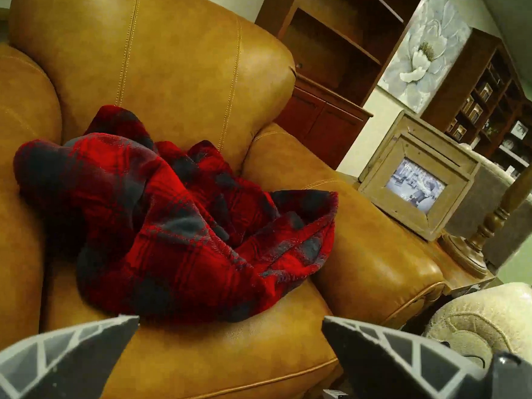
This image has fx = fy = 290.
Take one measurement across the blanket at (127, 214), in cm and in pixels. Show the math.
True size ≈ 39.7 cm
Edges: (14, 171), (302, 281)
Size in pixels = √((302 − 14)² + (281 − 171)²) = 308 px
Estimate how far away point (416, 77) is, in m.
2.387
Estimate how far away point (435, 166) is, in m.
0.869
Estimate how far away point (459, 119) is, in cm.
279.6
